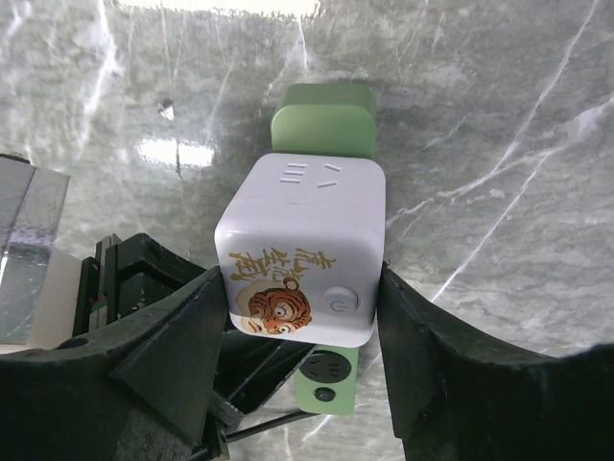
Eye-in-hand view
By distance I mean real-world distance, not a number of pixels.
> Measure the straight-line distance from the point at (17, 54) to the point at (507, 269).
about 332 millimetres
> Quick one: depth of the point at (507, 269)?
about 245 millimetres
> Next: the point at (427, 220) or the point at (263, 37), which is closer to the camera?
the point at (263, 37)
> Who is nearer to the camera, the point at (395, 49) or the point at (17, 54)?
the point at (395, 49)
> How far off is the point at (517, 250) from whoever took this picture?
about 238 millimetres
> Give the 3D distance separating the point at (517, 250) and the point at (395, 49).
about 144 millimetres
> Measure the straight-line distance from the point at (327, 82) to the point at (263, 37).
about 41 millimetres
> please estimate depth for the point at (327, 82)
about 206 millimetres
